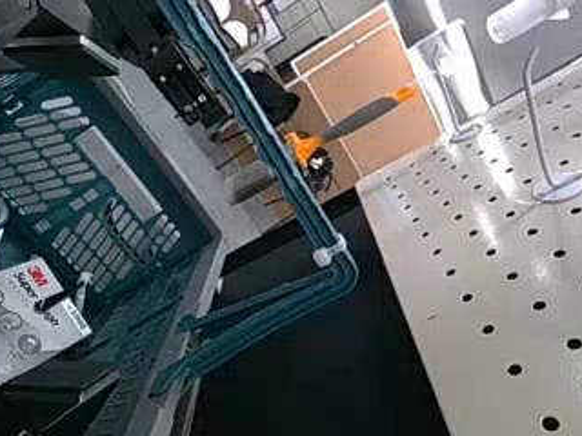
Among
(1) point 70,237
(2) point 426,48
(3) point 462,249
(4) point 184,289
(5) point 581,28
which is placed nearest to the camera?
(3) point 462,249

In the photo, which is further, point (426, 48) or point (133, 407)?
point (426, 48)

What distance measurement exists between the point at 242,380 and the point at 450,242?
0.258 meters

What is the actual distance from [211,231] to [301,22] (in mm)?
4129

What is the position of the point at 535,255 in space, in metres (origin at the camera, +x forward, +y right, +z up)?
(0.235, 0.151, -0.023)

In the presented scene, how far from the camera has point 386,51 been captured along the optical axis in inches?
124.52

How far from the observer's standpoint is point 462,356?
0.680ft

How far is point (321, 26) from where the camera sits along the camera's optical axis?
394.2 cm

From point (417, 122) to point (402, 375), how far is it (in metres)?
3.362

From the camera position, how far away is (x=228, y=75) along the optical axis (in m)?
0.168

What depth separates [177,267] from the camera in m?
0.357

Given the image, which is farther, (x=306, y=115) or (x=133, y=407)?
(x=306, y=115)

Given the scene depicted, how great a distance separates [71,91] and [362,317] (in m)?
0.314

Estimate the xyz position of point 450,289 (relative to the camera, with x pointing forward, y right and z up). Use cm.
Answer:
(25.3, 10.4, -4.7)

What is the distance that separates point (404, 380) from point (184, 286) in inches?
7.08

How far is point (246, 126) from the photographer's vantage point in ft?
0.577

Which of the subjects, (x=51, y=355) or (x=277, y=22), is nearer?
(x=51, y=355)

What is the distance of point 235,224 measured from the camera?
3203 mm

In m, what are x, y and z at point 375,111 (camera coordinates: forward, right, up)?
(0.401, 0.087, 0.109)

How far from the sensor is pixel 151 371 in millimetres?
228

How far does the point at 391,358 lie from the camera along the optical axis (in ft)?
1.010

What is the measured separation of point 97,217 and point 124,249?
0.037 metres

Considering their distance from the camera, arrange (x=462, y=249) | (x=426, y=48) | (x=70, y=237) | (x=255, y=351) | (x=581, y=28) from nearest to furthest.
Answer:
(x=462, y=249), (x=70, y=237), (x=255, y=351), (x=581, y=28), (x=426, y=48)
